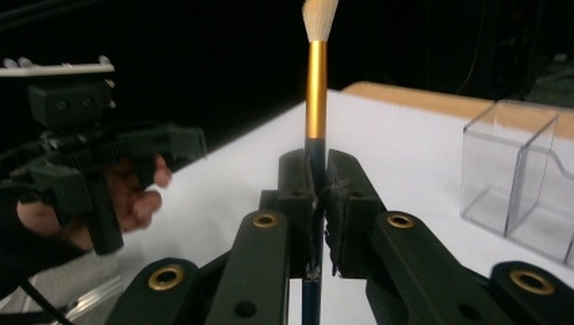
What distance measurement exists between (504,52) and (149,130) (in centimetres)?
177.2

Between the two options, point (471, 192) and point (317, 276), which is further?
point (471, 192)

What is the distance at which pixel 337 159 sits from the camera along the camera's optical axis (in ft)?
0.310

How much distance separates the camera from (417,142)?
41.8 cm

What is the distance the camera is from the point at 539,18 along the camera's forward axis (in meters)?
1.251

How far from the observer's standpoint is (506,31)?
1432mm

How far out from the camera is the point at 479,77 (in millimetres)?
1403

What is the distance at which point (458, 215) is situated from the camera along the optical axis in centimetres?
29.8

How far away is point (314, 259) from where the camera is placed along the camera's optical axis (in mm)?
85

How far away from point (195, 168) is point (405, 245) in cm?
50.9

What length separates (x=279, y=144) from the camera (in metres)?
0.524

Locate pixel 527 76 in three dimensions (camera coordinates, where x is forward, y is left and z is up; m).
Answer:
(1.461, -1.205, 0.429)

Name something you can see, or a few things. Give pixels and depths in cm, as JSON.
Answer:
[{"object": "makeup brush", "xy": [314, 87], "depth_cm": 8.6}]

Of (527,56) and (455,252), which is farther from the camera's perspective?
(527,56)

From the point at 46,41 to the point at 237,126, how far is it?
1.926 ft

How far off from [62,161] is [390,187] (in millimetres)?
324

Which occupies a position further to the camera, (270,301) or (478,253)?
(478,253)

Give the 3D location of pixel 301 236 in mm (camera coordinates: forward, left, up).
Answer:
(77, -4, -19)
